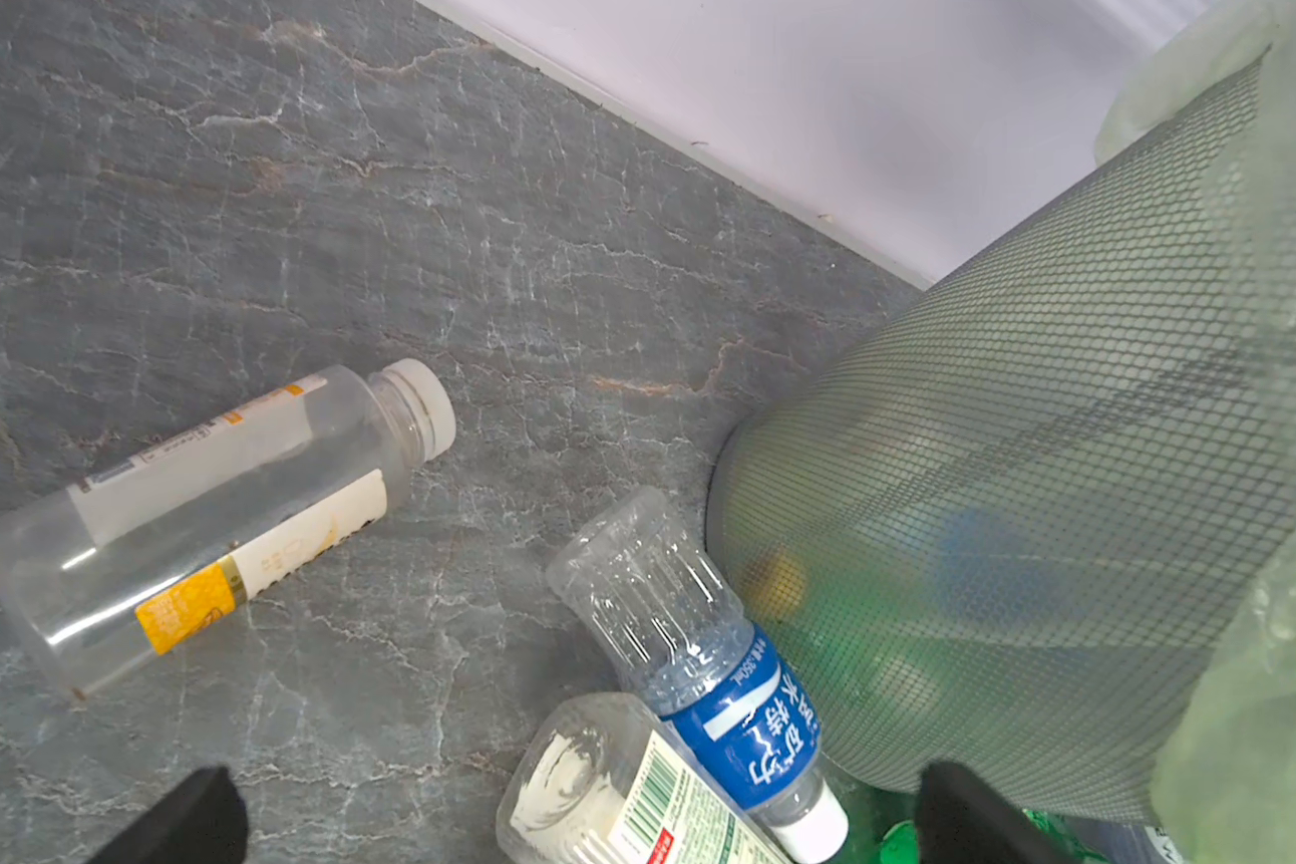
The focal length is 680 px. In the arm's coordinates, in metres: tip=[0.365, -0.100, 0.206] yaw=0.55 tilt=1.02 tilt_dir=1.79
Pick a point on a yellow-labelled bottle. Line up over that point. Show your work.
Yellow-labelled bottle: pixel (216, 519)
Going straight down, the gripper lands at: (319, 796)
Offset right in the picture ≈ -0.052 m
Offset up in the picture ≈ 0.073 m
Picture right, in the arm's axes = (cos(yaw), sin(yaw)) = (cos(0.55), sin(0.55)) = (0.853, 0.523)
Picture up, in the arm's axes = (-sin(yaw), cos(yaw)) = (-0.523, 0.853)
Move = offset right × picture right + offset up × picture up = -0.052 × (0.853, 0.523) + 0.073 × (-0.523, 0.853) = (-0.083, 0.035) m
New position = tip + move = (0.365, -0.100) + (-0.083, 0.035) = (0.282, -0.065) m
Length of the move = √((-0.083)² + 0.035²) = 0.090 m
Lined up to begin with (within 0.02 m)? 0.090 ≥ 0.02, so no
